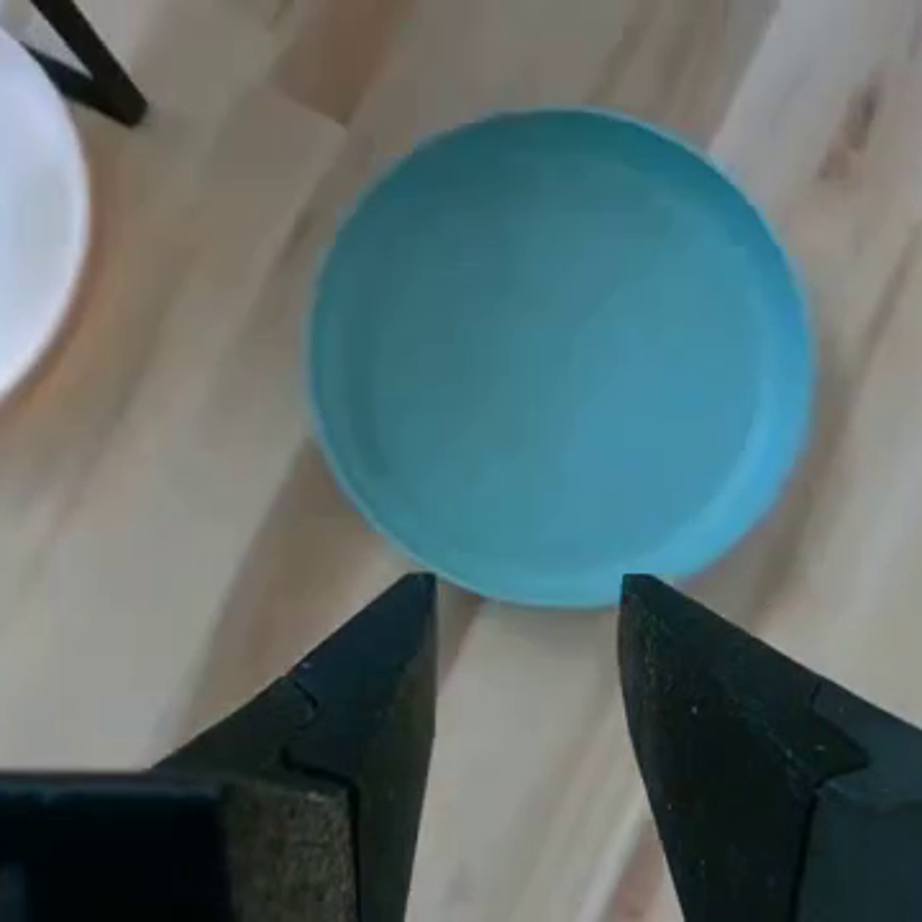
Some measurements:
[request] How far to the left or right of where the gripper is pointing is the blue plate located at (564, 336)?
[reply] 2.8 centimeters right.
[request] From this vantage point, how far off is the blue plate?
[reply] It's about 32.2 centimeters away.
